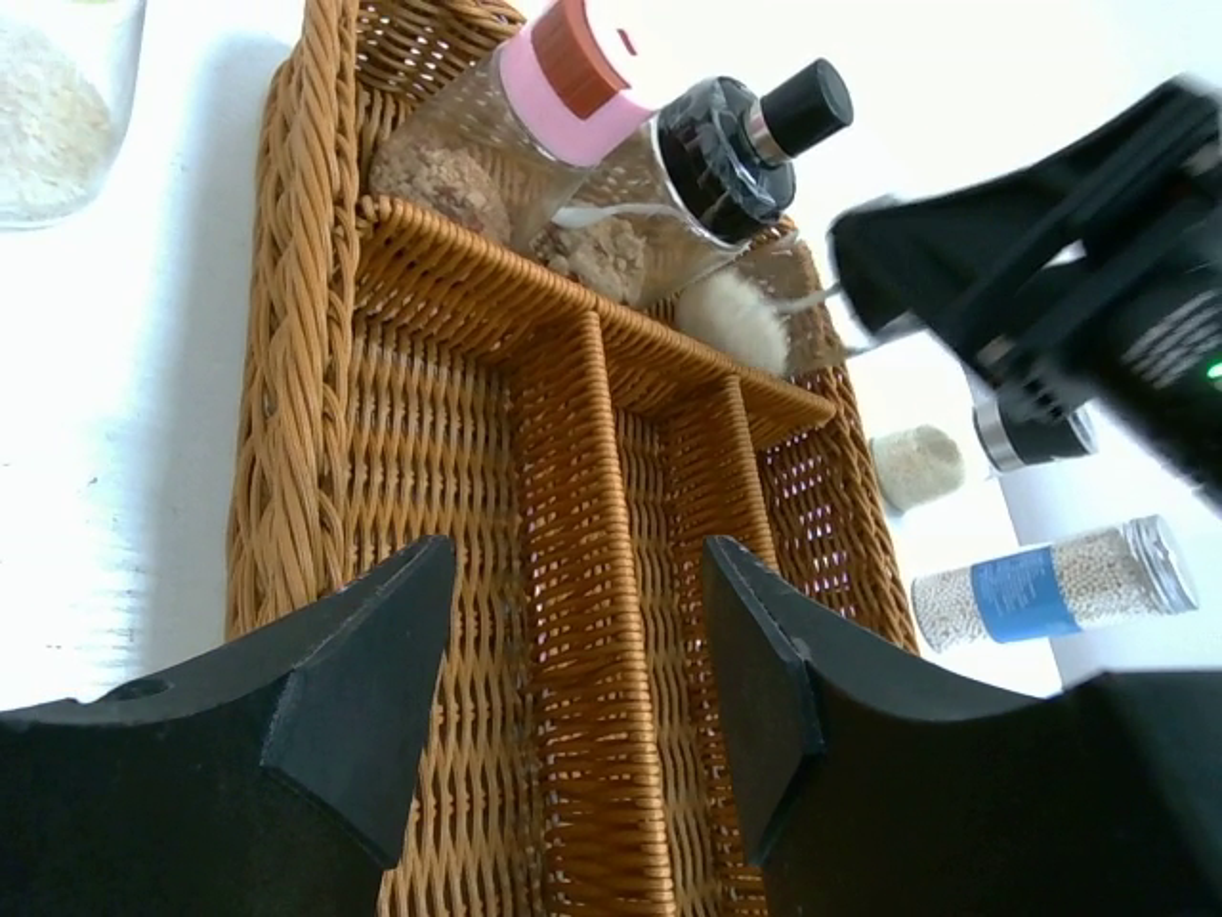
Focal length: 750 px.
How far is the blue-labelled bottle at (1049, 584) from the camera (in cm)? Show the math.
Real span ~ 5.6 cm
Endpoints: (1041, 549), (1062, 635)
Span in pixels = sqrt((1062 - 1041)**2 + (635 - 549)**2) = 89 px
Depth = focal length * real span / span in pixels = 750 * 5.6 / 89 = 47.2 cm
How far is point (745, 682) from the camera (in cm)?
10.6
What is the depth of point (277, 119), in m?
0.25
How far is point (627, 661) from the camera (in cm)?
22.2
